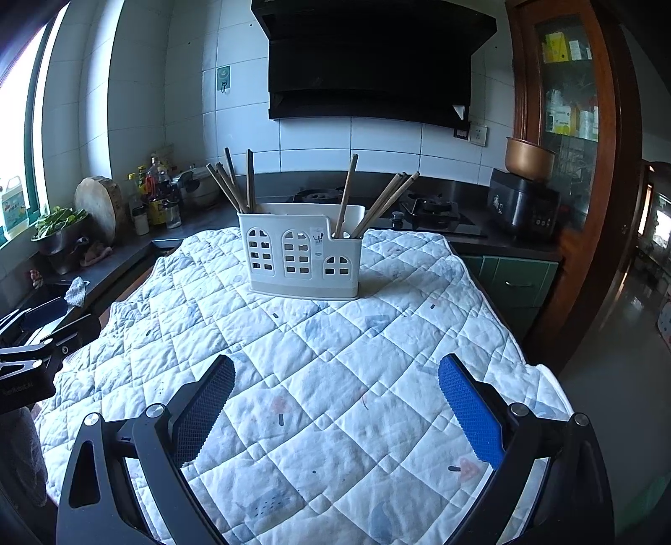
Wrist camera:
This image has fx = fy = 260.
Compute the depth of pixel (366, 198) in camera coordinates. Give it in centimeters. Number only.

111.9

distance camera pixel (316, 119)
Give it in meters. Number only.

0.989

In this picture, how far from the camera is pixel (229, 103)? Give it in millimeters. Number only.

931

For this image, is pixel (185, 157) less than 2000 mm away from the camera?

yep

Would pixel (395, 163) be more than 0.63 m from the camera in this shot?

yep

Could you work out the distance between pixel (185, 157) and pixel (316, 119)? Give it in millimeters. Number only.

708

